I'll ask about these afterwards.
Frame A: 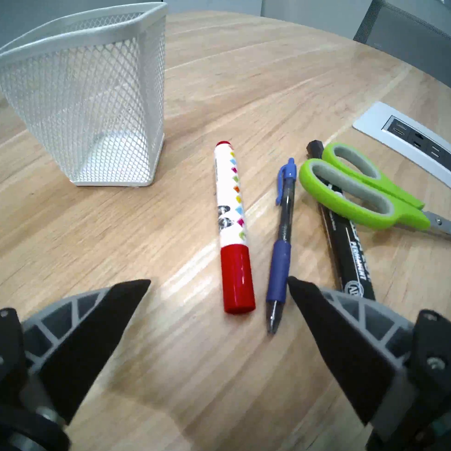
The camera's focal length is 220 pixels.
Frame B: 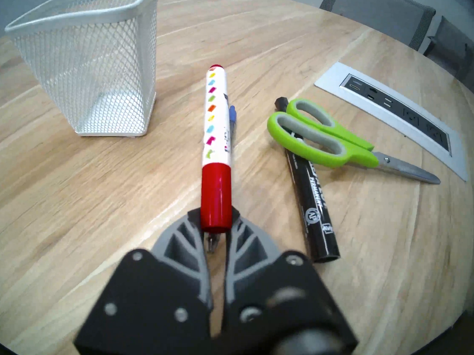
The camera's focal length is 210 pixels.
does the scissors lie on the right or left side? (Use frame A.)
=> right
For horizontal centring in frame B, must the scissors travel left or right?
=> left
